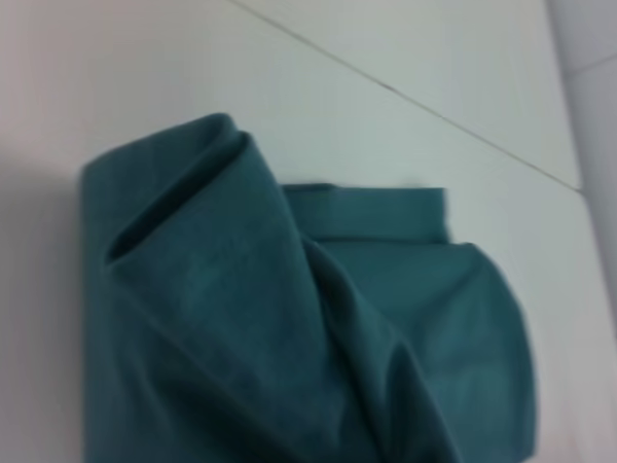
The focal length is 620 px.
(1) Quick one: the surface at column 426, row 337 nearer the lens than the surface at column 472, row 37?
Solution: yes
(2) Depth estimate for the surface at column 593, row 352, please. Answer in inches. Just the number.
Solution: 29.1
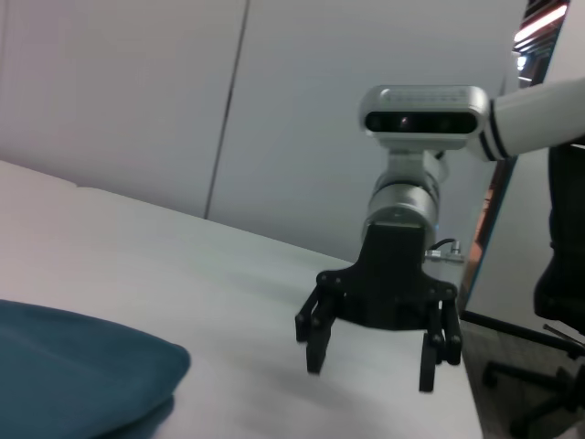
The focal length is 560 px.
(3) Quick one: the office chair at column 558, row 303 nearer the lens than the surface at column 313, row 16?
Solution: no
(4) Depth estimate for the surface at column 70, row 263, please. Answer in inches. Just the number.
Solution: 23.2
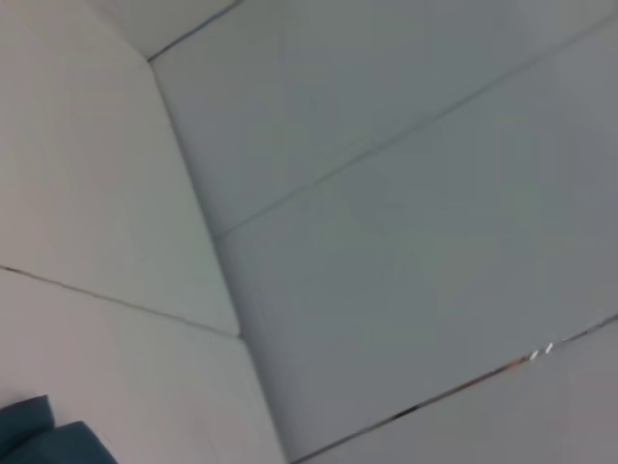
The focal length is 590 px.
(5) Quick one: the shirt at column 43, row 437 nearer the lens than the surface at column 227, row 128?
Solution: yes
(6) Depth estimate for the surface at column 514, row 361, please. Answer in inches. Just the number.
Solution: 31.9
